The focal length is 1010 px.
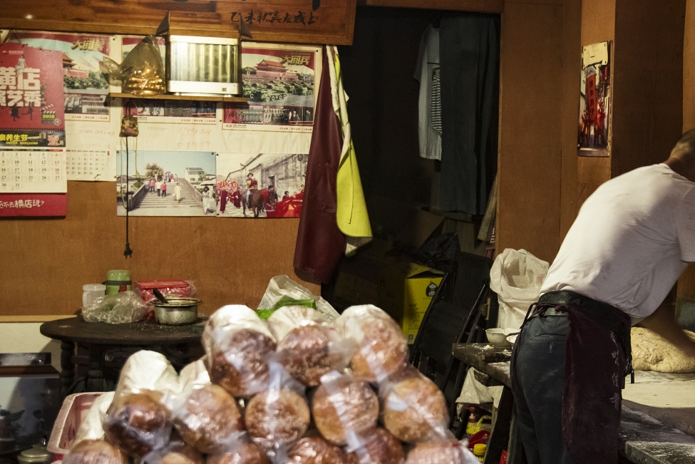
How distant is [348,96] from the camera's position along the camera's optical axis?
715cm

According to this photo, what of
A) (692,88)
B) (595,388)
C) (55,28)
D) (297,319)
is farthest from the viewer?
(55,28)

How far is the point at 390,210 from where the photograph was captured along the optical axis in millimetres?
7356

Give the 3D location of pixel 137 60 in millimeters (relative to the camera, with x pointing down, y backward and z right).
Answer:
(-844, -5070, -1029)

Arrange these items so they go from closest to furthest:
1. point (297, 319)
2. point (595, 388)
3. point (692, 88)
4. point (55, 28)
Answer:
point (297, 319) < point (595, 388) < point (692, 88) < point (55, 28)

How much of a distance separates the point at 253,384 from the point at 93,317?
3681 millimetres

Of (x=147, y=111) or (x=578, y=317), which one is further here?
(x=147, y=111)

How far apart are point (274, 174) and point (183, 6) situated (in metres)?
0.97

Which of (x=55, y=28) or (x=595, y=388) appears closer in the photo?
(x=595, y=388)

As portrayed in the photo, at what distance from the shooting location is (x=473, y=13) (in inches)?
222

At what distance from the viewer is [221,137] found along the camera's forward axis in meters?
5.37

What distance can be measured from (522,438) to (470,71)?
3141 mm

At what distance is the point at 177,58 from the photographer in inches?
204

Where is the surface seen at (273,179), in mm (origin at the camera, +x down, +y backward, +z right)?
(-281, -5446, -394)

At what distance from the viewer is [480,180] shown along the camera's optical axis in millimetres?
5779

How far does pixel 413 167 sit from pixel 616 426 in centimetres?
484

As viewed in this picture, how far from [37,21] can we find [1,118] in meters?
0.51

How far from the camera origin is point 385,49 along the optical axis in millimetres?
7248

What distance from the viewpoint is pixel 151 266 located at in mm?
5345

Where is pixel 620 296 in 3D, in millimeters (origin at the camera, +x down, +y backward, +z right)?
(174, -2659, 731)

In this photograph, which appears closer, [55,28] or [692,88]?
[692,88]

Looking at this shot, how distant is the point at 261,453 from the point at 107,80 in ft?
13.6

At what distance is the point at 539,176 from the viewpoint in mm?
5614
